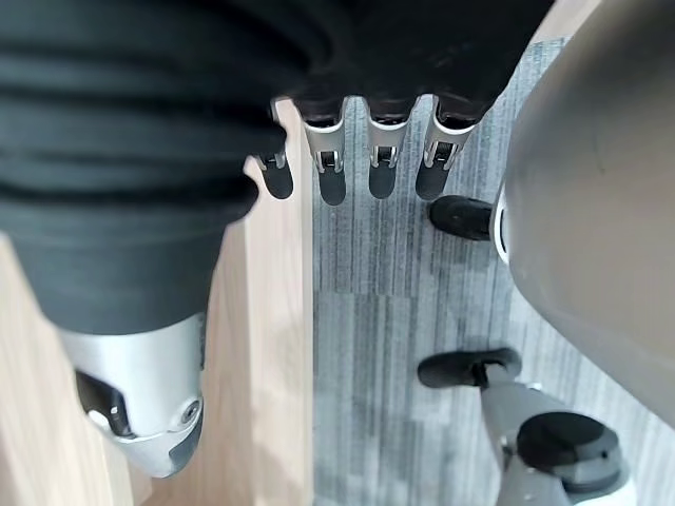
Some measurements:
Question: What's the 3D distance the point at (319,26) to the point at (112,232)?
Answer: 4.9 centimetres.

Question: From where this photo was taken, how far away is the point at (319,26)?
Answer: 5.8 centimetres.

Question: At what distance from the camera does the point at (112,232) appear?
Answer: 5.2 centimetres.

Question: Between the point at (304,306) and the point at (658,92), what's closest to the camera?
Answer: The point at (658,92).

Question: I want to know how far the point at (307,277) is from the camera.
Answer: 58.1 centimetres.

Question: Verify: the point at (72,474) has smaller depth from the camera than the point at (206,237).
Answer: No.

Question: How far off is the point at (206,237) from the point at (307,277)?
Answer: 51.7 centimetres.

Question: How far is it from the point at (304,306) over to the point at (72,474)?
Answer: 37.2 centimetres.

